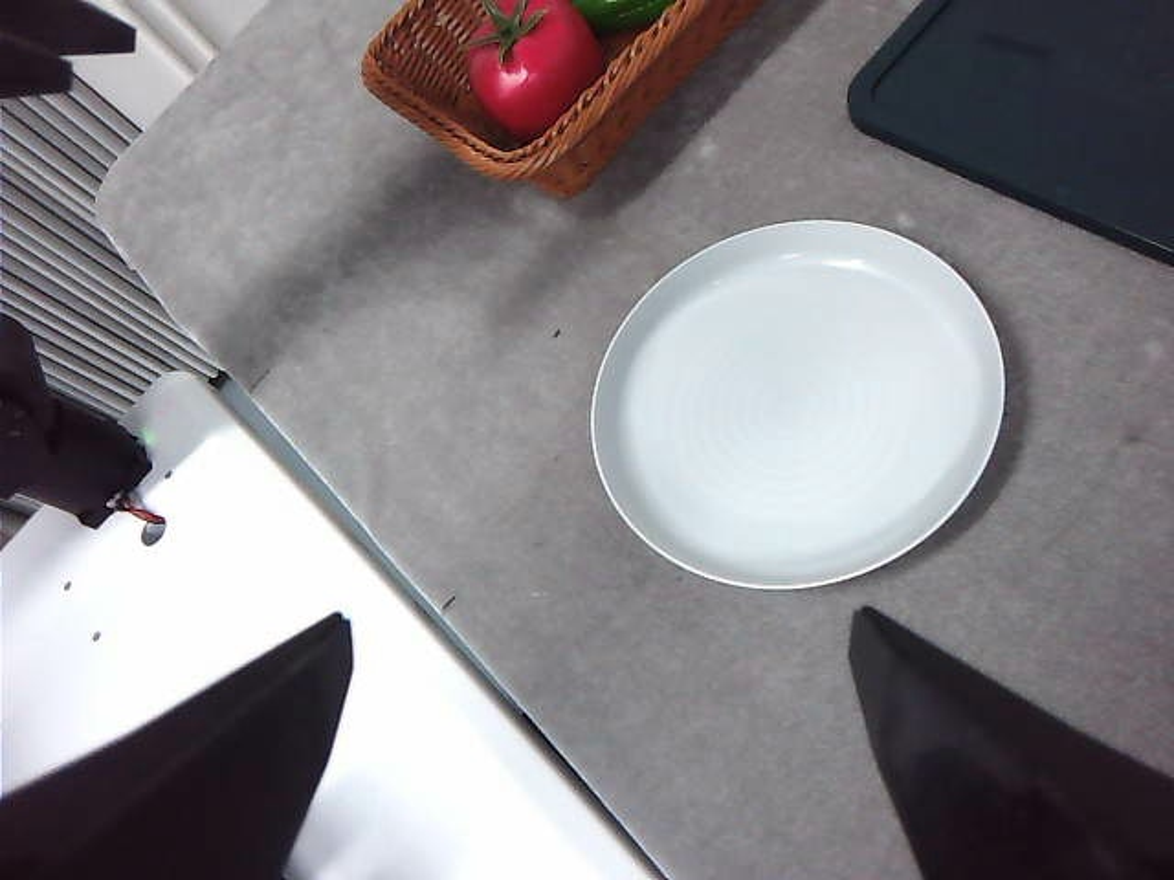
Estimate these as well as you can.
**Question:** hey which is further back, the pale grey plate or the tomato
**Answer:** It's the tomato.

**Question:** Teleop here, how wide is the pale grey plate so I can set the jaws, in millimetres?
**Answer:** Approximately 185 millimeters.

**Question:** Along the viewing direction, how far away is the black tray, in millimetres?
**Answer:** I'd estimate 406 millimeters.

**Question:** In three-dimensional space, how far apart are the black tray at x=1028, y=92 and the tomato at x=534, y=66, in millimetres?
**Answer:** Roughly 251 millimeters.

